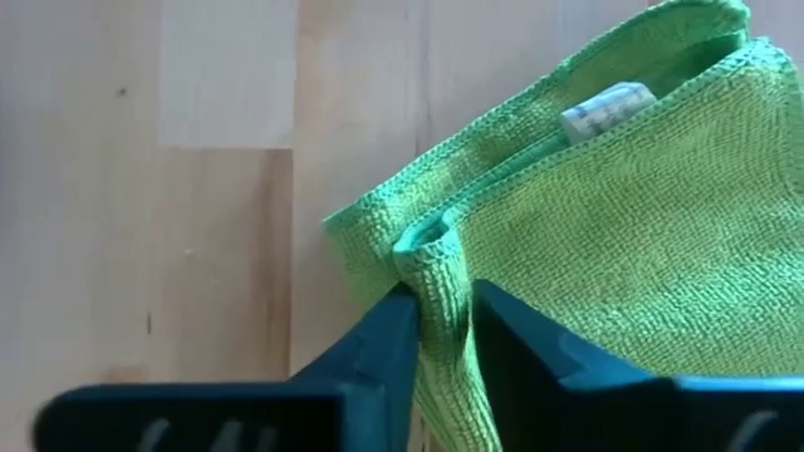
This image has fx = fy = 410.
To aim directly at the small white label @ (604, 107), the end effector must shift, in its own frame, up.
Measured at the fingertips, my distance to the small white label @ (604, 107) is 7.2 cm.
